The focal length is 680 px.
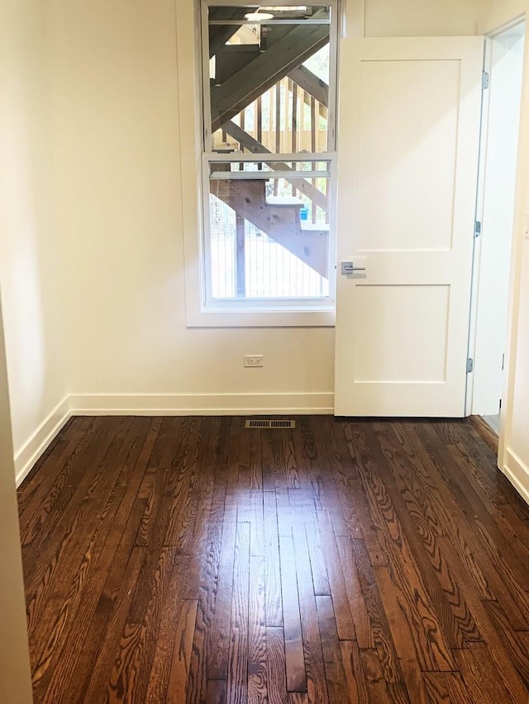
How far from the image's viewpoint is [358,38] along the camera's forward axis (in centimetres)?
360

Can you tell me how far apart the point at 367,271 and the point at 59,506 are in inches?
80.5

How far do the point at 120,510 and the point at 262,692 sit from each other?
1.26m

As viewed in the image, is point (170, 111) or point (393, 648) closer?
point (393, 648)

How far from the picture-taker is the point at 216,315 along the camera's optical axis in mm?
4023

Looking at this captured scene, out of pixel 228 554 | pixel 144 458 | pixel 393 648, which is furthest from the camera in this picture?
pixel 144 458

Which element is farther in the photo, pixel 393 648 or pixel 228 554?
pixel 228 554

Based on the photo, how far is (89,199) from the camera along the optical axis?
12.7 feet

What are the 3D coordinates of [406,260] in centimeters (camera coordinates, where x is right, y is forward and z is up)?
(80, 380, 52)

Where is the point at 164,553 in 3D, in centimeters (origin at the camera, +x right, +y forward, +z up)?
(-39, 263, -78)

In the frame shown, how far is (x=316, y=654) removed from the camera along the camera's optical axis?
81.3 inches

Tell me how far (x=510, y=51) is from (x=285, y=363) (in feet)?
6.91

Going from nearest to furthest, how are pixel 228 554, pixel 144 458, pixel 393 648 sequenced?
pixel 393 648 < pixel 228 554 < pixel 144 458

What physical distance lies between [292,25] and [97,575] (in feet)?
10.3

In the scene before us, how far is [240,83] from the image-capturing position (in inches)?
154

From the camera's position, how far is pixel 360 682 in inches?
77.0

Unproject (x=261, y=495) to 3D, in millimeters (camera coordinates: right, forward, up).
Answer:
(-13, 3107, -660)

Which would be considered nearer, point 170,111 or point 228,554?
point 228,554

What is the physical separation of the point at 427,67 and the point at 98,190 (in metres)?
1.92

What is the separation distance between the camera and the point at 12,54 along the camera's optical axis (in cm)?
320

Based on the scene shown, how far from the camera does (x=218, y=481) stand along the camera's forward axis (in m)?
3.26

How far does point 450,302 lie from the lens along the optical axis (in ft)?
12.6

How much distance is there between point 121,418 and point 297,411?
1.07 m
